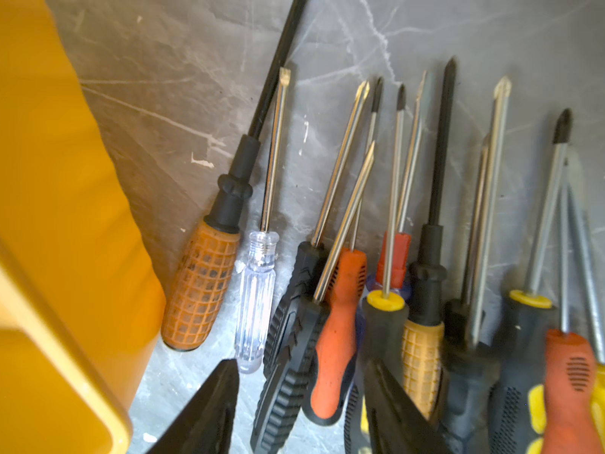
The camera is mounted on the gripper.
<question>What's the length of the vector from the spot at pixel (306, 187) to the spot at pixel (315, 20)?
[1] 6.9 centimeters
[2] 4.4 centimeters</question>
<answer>[1] 6.9 centimeters</answer>
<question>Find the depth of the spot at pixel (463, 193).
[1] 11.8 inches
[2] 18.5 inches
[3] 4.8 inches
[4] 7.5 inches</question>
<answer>[3] 4.8 inches</answer>
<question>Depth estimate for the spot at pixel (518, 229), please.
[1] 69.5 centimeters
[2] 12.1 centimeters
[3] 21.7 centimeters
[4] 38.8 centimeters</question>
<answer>[2] 12.1 centimeters</answer>
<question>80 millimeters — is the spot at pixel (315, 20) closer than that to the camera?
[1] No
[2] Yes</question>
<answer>[1] No</answer>
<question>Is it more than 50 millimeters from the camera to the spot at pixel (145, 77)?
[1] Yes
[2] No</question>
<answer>[1] Yes</answer>
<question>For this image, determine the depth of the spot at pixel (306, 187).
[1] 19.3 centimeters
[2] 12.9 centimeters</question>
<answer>[2] 12.9 centimeters</answer>
